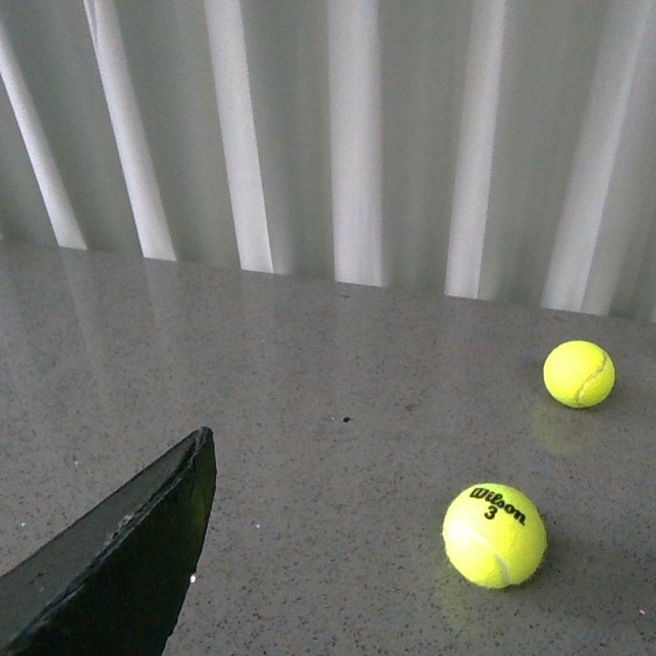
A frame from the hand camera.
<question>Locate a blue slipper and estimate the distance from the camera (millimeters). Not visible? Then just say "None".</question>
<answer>None</answer>
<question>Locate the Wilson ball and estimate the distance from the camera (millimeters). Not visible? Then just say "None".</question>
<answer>column 494, row 535, 351 mm</answer>
